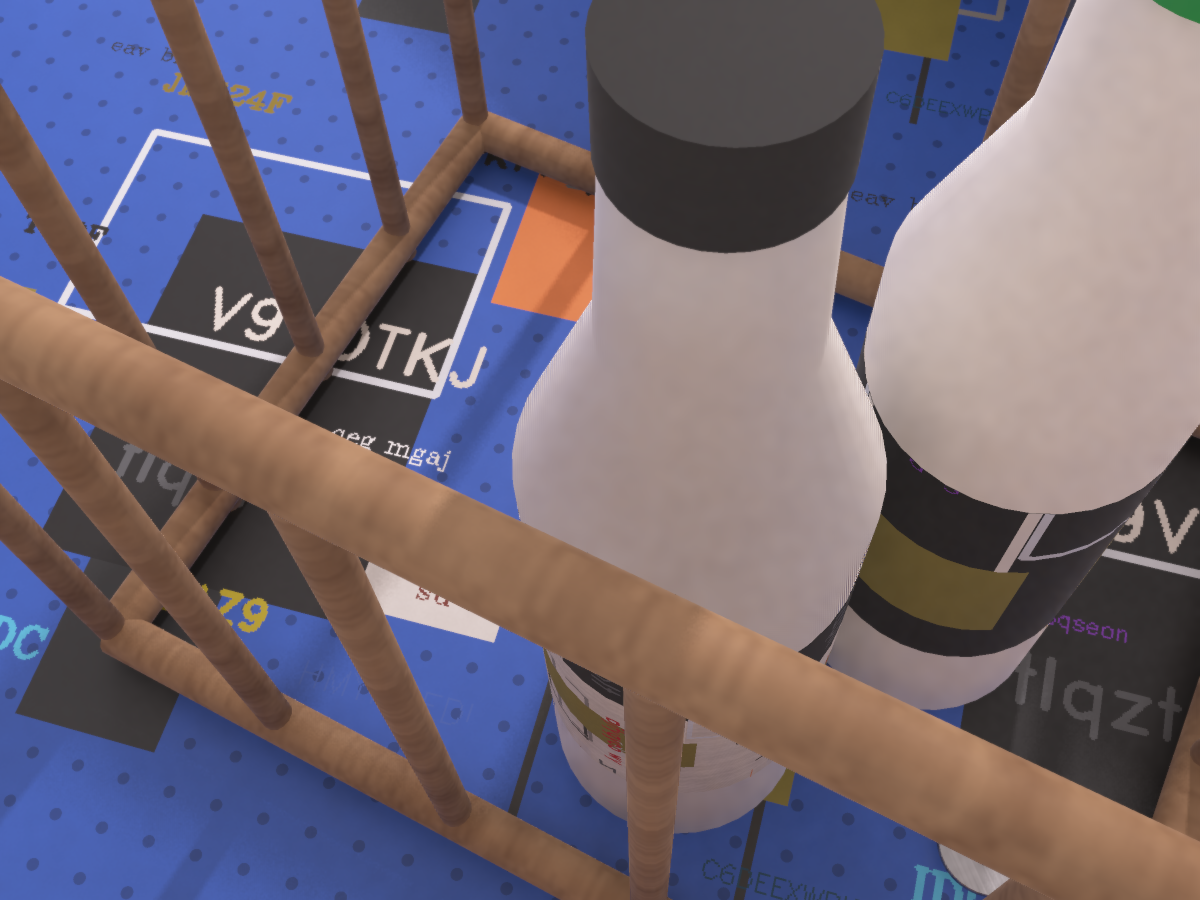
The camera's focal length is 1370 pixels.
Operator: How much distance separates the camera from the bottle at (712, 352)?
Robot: about 16.3 cm
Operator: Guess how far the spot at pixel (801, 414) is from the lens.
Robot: about 18.2 cm
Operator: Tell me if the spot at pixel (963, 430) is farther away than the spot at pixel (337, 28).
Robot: no
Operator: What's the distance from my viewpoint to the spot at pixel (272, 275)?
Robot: about 34.3 cm
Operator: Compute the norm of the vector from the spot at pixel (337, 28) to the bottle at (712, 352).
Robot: about 19.8 cm
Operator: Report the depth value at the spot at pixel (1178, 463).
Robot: about 37.1 cm
